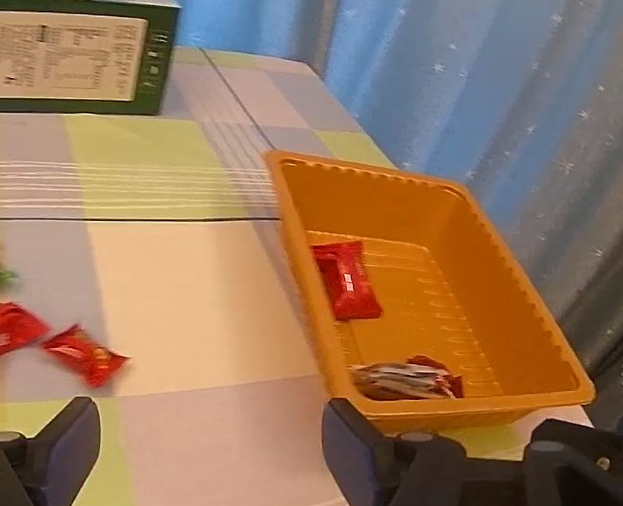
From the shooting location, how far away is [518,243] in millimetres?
1285

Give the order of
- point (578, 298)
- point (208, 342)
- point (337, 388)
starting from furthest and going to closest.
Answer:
point (578, 298)
point (208, 342)
point (337, 388)

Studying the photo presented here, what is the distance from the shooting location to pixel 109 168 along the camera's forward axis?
52.9cm

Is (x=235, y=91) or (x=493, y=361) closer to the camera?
(x=493, y=361)

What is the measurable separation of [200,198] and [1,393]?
27.0 cm

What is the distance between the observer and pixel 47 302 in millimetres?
389

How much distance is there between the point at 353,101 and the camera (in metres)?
1.060

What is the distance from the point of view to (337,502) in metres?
0.350

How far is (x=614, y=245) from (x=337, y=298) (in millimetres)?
948

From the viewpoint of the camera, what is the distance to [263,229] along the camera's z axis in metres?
0.540

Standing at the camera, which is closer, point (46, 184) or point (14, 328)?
point (14, 328)

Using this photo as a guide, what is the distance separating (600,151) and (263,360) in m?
0.987

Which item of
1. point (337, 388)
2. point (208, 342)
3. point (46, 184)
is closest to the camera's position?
point (337, 388)

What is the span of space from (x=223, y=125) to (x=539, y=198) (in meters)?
0.812

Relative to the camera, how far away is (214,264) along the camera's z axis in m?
0.482

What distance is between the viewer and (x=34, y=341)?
1.170 ft

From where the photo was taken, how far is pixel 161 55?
1.929 feet

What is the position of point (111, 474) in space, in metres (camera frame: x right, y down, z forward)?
(-0.110, 0.126, 0.311)

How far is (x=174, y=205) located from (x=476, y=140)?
77.2cm

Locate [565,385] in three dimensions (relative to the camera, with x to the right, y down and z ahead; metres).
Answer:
(0.197, 0.098, 0.424)

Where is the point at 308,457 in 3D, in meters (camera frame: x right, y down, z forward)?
(0.000, 0.130, 0.369)

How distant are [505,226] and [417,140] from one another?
34.8 centimetres
